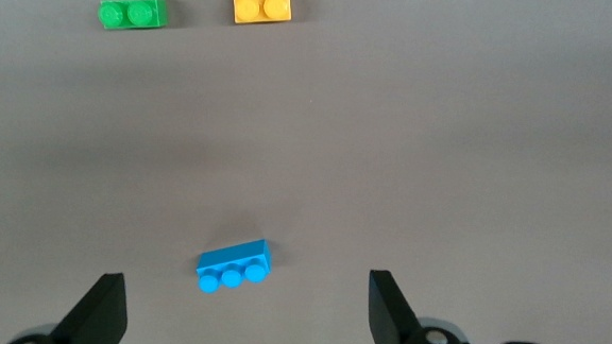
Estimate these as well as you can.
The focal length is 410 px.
The green brick at pixel (135, 13) is fixed in place; which horizontal direction should the blue three-stud brick at pixel (234, 264) be shifted to reach it?
a. left
b. right
-> a
width of the blue three-stud brick at pixel (234, 264) more than 0.085 m?
a. No
b. Yes
-> a
On screen, must the green brick at pixel (135, 13) move down or up to reach the blue three-stud brick at pixel (234, 264)?
a. down
b. up
-> a
